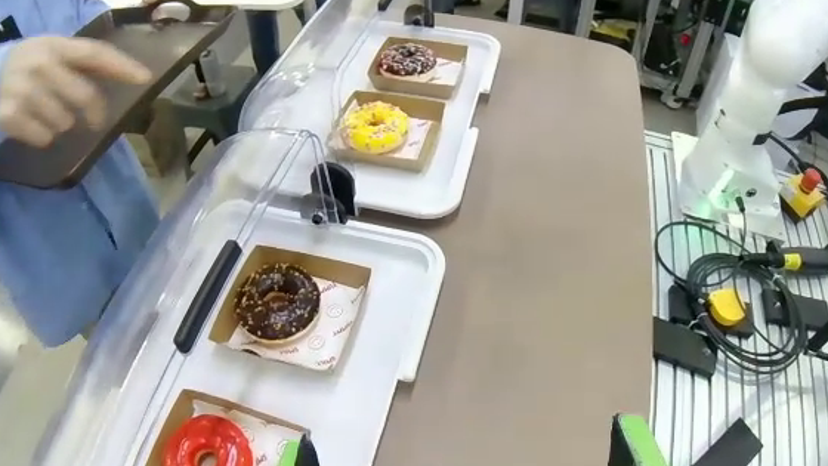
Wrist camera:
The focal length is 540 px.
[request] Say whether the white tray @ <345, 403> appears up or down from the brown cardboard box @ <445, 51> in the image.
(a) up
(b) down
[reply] b
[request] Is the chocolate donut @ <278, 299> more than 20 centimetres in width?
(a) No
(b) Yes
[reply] a
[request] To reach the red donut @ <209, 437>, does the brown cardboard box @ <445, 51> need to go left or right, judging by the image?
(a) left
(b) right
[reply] a
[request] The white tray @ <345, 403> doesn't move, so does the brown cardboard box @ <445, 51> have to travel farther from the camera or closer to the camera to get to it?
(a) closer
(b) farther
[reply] a
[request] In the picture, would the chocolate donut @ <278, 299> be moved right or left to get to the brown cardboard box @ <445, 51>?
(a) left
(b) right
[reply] b
